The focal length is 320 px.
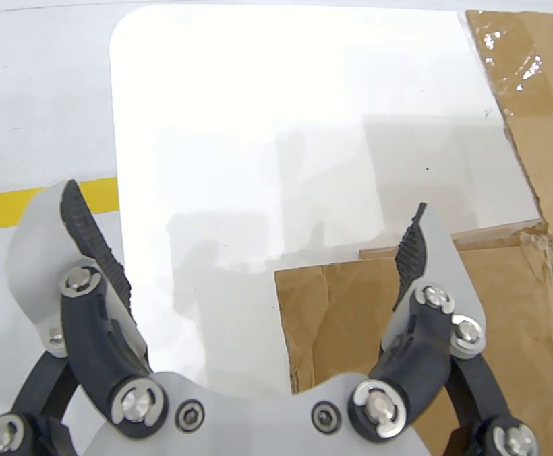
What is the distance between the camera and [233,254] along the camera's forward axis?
266 mm

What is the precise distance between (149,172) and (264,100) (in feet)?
0.410

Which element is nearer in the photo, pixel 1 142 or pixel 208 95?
pixel 208 95

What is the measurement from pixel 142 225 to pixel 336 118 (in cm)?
20.4

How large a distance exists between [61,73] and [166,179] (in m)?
0.952

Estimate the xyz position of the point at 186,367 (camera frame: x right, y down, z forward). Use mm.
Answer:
(-67, 103, 244)

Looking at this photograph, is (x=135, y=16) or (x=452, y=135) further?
(x=452, y=135)

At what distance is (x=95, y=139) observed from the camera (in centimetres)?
89.5

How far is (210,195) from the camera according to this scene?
0.878 feet

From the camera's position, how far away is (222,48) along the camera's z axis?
29.0 centimetres

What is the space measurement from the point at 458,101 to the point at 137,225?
35.4 centimetres

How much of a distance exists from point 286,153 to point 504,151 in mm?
251

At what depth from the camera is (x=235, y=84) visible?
28.8cm

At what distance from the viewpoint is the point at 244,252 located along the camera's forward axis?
0.880ft

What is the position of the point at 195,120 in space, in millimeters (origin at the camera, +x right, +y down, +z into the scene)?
(-71, -95, 274)

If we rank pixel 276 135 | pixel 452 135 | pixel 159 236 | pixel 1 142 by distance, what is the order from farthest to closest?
1. pixel 1 142
2. pixel 452 135
3. pixel 276 135
4. pixel 159 236

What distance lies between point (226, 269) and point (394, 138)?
8.26 inches

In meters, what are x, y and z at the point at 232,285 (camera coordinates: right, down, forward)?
(-0.035, 0.046, 0.262)

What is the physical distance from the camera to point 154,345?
0.788 feet

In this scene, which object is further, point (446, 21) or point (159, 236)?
point (446, 21)

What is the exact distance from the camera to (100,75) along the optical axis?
0.912 m

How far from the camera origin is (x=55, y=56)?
2.918 feet

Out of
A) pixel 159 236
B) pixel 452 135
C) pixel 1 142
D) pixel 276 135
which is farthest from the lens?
pixel 1 142
